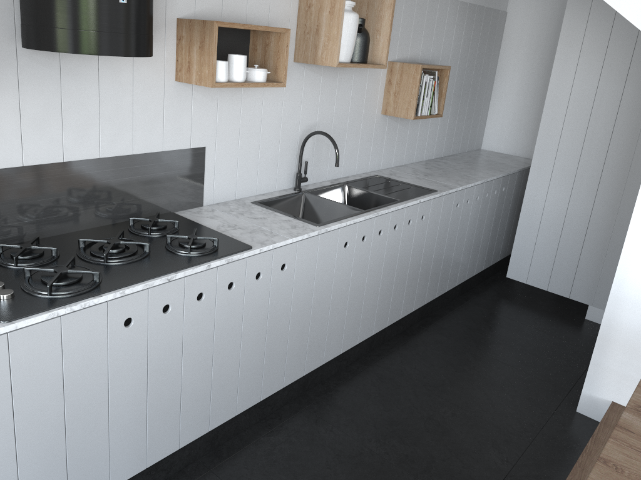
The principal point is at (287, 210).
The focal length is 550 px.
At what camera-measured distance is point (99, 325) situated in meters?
1.76

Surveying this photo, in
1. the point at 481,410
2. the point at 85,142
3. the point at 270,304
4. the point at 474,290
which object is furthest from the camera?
the point at 474,290

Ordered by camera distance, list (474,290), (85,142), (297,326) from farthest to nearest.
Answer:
1. (474,290)
2. (297,326)
3. (85,142)

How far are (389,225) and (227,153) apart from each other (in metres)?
0.96

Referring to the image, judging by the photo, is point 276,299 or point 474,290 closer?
point 276,299

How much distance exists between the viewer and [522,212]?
408 centimetres

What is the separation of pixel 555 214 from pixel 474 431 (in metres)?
1.92

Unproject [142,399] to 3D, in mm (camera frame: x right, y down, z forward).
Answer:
(-522, 677, 1982)

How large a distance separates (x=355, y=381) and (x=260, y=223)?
106 centimetres

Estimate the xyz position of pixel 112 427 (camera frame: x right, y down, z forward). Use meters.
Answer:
(-0.61, 0.75, 1.91)

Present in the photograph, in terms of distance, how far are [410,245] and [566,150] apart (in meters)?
1.45

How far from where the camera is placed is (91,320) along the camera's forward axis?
1732 millimetres

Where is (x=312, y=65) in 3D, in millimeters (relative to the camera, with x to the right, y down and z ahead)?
(130, -802, 3052)

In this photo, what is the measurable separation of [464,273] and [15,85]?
10.5 feet

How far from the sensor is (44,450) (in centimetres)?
173

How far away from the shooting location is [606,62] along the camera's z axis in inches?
140

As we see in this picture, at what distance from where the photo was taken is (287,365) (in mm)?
2621

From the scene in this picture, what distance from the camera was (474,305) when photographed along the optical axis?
13.0 feet

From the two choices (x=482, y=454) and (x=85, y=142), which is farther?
(x=482, y=454)

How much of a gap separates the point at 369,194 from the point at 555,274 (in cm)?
170

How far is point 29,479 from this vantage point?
1.72 m

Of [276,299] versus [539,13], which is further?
[539,13]

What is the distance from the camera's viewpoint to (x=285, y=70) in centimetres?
255
